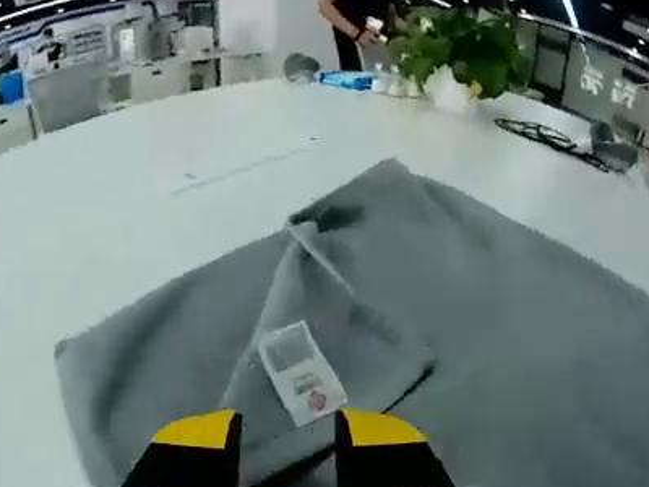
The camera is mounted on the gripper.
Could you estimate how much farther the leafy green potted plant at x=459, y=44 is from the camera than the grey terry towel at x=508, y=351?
47 cm
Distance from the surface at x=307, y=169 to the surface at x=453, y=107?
61 cm
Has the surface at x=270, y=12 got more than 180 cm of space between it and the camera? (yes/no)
yes
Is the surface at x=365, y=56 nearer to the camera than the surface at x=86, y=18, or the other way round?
the surface at x=365, y=56
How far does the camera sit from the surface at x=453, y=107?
82 cm
